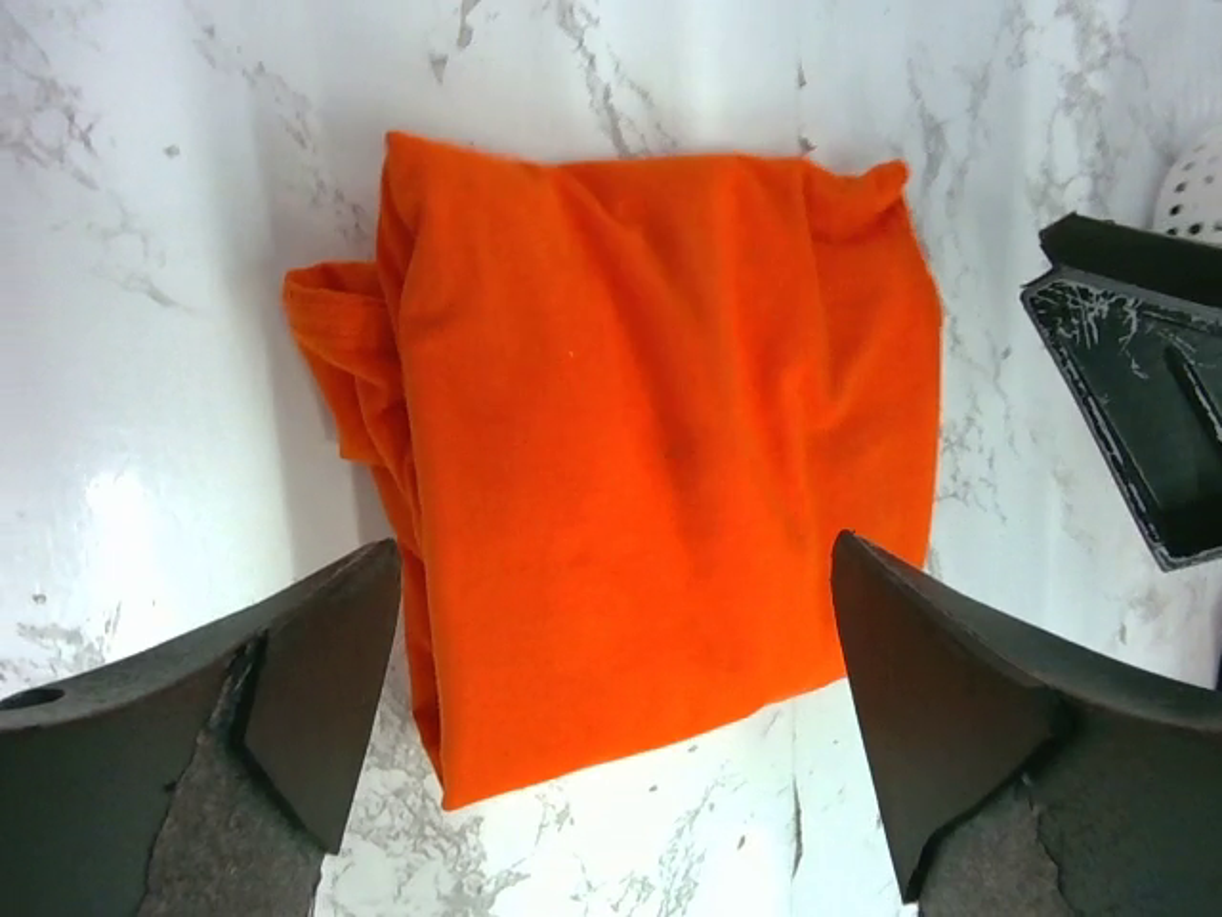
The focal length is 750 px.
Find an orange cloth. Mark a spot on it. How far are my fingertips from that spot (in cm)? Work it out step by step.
Where the fingertips would meet: pixel (613, 555), depth ≈ 14.9 cm
Orange cloth: pixel (621, 386), depth ≈ 23.3 cm
Forward = object depth − fingertip depth = 23.3 − 14.9 = 8.4 cm
Right of the fingertips ≈ 0.2 cm
Down from the fingertips ≈ -4.2 cm
Total distance = √(forward² + right² + down²) = √(8.4² + 0.2² + (-4.2)²) = 9.4 cm
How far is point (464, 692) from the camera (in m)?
0.217
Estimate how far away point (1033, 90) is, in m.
0.337
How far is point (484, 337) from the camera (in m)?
0.203
